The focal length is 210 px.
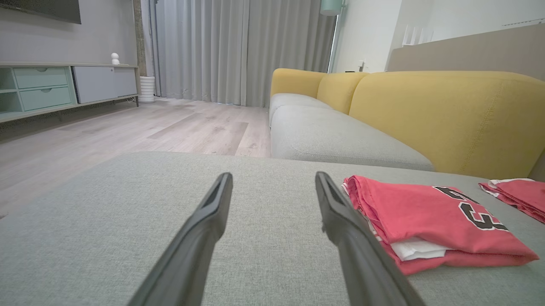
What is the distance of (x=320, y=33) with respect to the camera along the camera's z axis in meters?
3.31

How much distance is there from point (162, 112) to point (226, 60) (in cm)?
153.2

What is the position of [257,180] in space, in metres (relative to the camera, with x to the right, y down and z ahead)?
(-0.027, 0.033, 0.371)

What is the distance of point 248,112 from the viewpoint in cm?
304.2

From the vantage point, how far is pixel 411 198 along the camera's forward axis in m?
0.29

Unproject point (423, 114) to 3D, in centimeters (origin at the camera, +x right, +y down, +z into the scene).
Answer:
(64.6, -20.1, 87.3)

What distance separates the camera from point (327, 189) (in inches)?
3.57

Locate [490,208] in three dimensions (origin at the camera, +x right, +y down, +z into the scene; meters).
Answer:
(0.397, 0.086, 0.358)

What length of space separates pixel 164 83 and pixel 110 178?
3821mm

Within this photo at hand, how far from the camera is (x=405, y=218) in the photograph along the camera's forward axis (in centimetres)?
25.6

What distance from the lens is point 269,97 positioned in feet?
12.02

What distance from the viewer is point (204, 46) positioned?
3.34 metres

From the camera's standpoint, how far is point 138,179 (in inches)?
13.76

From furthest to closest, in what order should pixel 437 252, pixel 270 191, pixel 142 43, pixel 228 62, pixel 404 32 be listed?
pixel 228 62 > pixel 142 43 > pixel 404 32 > pixel 270 191 > pixel 437 252

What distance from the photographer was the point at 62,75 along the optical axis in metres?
1.57

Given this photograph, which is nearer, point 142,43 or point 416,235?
point 416,235

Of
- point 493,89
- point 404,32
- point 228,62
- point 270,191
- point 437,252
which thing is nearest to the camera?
point 437,252

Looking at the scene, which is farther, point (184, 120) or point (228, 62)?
point (228, 62)

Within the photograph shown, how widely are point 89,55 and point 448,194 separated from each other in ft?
10.39

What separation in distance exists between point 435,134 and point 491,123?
17.8cm

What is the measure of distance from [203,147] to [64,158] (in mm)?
803

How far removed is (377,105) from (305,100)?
901 mm
